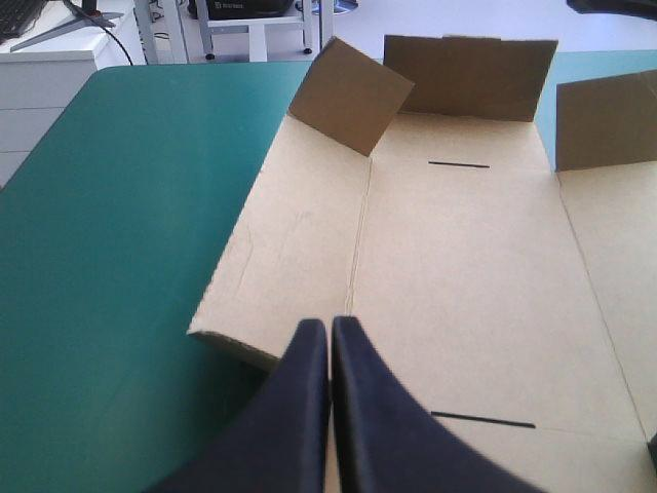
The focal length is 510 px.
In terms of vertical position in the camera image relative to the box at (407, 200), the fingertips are further down.
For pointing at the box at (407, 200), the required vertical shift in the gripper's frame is down.
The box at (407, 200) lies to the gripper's right.
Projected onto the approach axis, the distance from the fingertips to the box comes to 0.337 meters.
